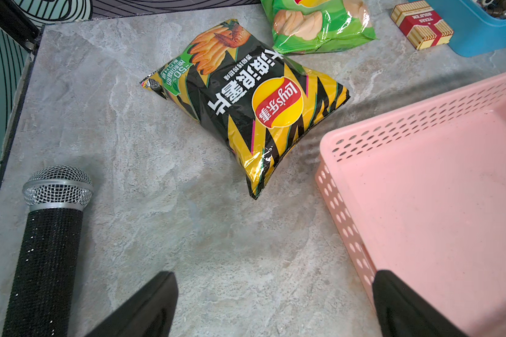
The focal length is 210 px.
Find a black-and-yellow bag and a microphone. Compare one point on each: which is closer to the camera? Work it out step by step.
Black-and-yellow bag: at (254, 97), depth ≈ 22.5 cm
Microphone: at (57, 190), depth ≈ 19.3 cm
Comparison: 19.3 < 22.5
Closer to the camera: microphone
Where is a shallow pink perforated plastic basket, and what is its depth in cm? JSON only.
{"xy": [444, 179], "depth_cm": 26.7}
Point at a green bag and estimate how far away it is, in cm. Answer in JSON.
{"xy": [318, 15], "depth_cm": 28.8}
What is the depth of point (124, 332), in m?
0.06
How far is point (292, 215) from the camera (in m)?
0.24
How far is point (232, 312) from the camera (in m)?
0.20
